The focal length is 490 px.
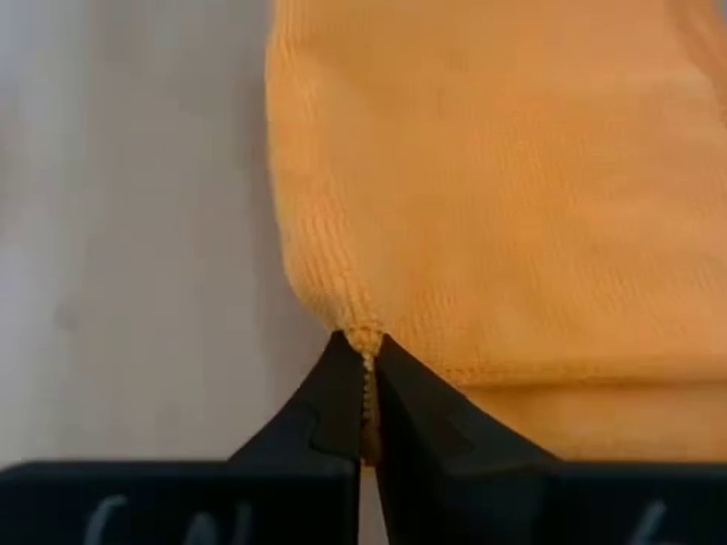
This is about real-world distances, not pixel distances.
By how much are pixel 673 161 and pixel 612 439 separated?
8.3 cm

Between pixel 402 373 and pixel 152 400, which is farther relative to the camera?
pixel 152 400

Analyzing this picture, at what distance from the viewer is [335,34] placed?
163 millimetres

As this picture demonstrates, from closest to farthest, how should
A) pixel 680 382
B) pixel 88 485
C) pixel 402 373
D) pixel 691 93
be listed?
pixel 88 485 < pixel 402 373 < pixel 680 382 < pixel 691 93

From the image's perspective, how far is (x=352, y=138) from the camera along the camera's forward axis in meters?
0.146

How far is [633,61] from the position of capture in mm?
165

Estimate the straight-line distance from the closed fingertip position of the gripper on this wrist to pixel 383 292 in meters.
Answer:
0.020

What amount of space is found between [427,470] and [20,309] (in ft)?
0.518

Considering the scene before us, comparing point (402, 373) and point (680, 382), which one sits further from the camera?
point (680, 382)

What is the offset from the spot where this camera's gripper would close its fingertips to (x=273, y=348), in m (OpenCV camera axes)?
(-0.029, 0.005, 0.035)

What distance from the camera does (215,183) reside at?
170 mm

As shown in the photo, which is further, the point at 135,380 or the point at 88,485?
the point at 135,380

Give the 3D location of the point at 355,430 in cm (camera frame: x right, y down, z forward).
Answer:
(-0.1, 2.0, 6.3)

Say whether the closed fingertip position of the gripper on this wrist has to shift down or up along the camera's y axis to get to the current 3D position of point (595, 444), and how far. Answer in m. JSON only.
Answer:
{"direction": "down", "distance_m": 0.024}

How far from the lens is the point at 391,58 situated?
0.164m

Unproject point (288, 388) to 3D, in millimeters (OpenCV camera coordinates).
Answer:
(-22, 33, 140)

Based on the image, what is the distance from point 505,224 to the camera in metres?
0.144

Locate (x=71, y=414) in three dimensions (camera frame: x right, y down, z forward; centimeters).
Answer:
(-9.0, 4.4, 14.3)

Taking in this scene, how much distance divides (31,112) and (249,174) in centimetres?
10.7

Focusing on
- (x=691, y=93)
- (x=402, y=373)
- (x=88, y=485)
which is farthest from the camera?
(x=691, y=93)

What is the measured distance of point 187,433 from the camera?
0.452 feet

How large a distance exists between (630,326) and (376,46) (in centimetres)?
11.6

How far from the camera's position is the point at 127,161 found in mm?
178

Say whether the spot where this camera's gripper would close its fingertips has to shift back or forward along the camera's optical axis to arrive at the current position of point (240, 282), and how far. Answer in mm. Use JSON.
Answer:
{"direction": "forward", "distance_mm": 45}

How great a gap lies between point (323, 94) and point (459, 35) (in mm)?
57

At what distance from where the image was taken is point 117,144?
0.181 m

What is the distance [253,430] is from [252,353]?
22 millimetres
